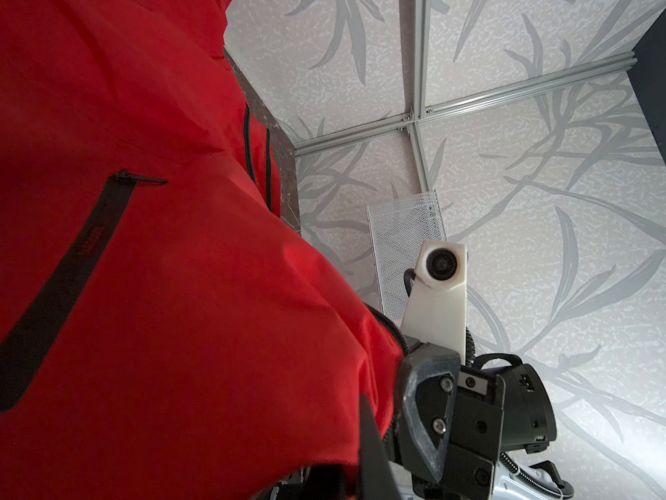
Question: What's the camera depth reading for pixel (402, 460), in mm?
Answer: 142 millimetres

Question: Check: pixel (298, 466) nearer than 99 millimetres to camera?
Answer: Yep

Question: What's the distance from my viewpoint to pixel (612, 50), in mm?
Answer: 679 millimetres

Question: What's the depth to pixel (145, 59), in mm?
Answer: 250 millimetres

